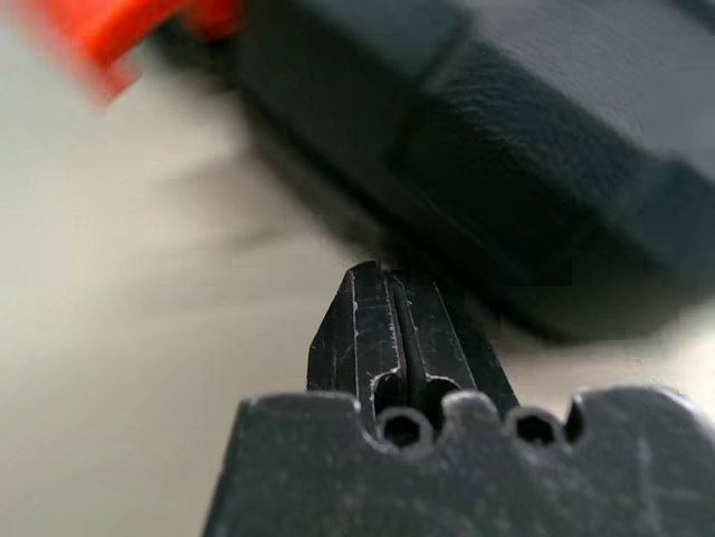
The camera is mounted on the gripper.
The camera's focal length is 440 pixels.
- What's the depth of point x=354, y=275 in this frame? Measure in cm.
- 7.8 cm
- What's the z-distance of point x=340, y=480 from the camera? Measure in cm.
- 4.7 cm
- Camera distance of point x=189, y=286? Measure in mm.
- 105 mm
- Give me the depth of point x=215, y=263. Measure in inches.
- 4.2 in
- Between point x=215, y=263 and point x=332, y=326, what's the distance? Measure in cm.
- 5.0 cm
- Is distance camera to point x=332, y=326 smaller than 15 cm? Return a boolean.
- True
